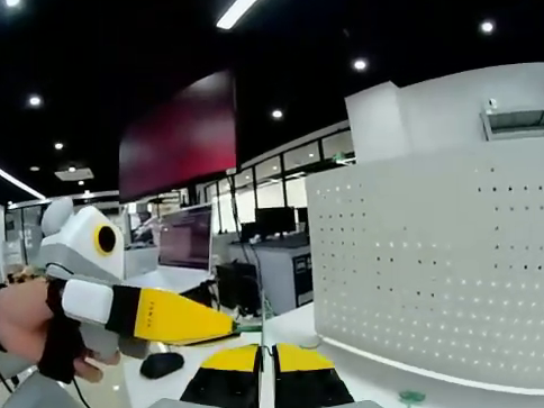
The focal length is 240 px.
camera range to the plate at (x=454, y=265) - 0.26 meters.
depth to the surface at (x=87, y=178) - 4.23 meters.
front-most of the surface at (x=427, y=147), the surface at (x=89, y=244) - The surface at (x=89, y=244).
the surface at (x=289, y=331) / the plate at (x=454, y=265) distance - 0.43 meters.
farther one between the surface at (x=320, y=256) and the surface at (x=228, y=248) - The surface at (x=228, y=248).
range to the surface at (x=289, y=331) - 0.54 meters.
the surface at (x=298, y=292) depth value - 2.25 meters.
